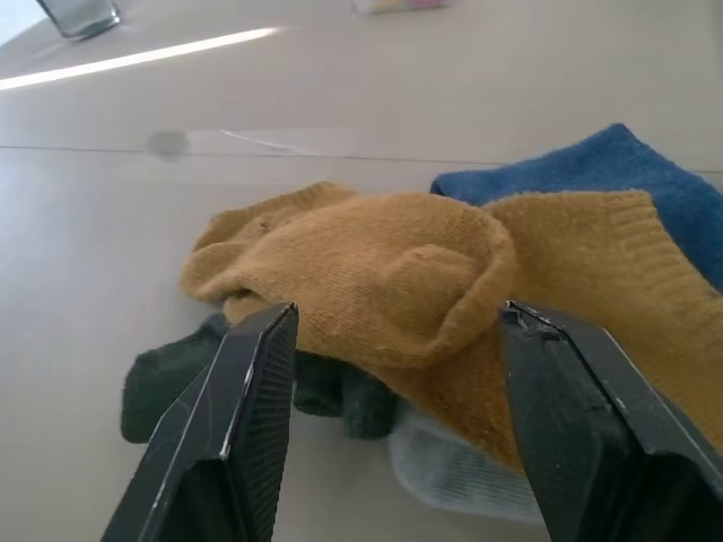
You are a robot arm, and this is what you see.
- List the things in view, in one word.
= Socks
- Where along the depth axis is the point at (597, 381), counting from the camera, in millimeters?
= 64
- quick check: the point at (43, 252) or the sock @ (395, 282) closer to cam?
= sock @ (395, 282)
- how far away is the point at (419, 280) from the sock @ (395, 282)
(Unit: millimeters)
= 7
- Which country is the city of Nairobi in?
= Nairobi is in Kenya.
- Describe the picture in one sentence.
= Two black gripper fingers reach toward a small pile of mustard, blue, dark green and light grey socks on a pale, smooth surface.
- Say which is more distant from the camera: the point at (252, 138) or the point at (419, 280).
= point at (252, 138)
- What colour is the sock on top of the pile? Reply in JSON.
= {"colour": "mustard yellow"}
